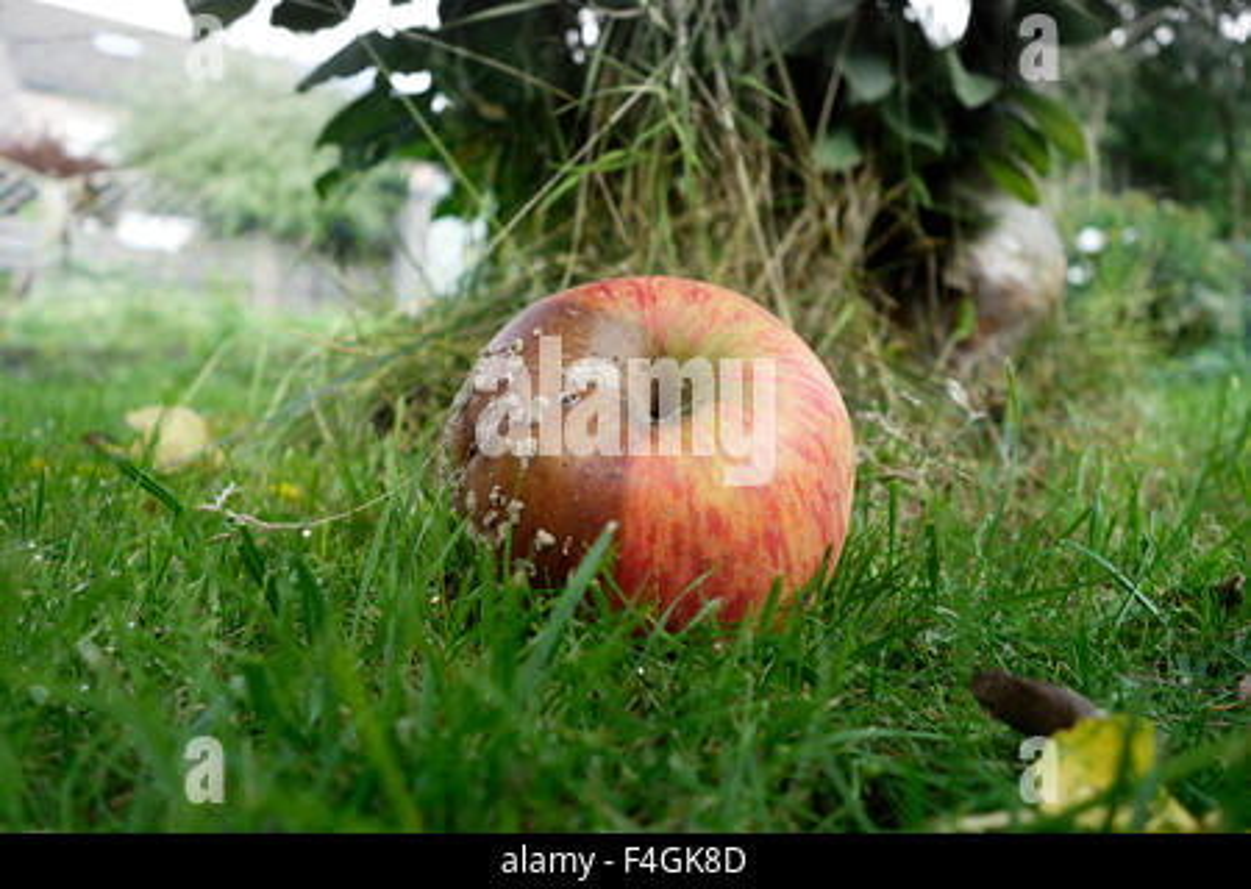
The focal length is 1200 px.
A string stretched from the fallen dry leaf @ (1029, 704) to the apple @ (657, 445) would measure 3.4 inches.
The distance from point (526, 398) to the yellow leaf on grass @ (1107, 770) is 5.1 inches.
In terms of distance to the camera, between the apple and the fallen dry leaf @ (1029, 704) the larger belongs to the apple.
